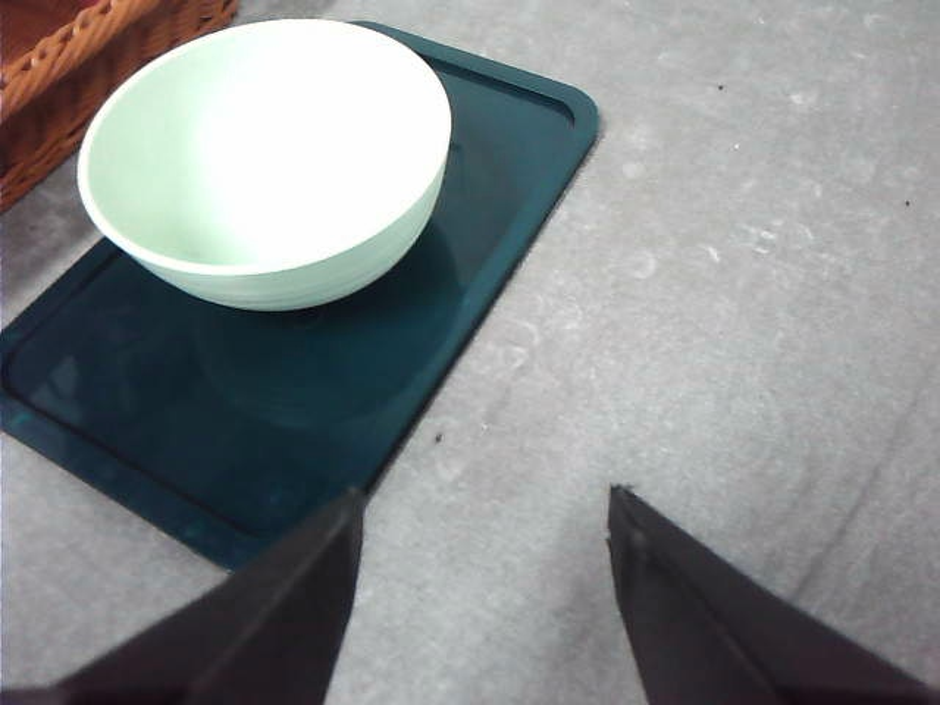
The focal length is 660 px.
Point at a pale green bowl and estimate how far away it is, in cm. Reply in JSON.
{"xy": [268, 154], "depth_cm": 29.3}
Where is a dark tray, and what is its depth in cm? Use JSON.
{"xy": [176, 428], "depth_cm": 24.5}
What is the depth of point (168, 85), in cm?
26.1
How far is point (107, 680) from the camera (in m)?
0.068
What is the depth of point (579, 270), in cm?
28.4
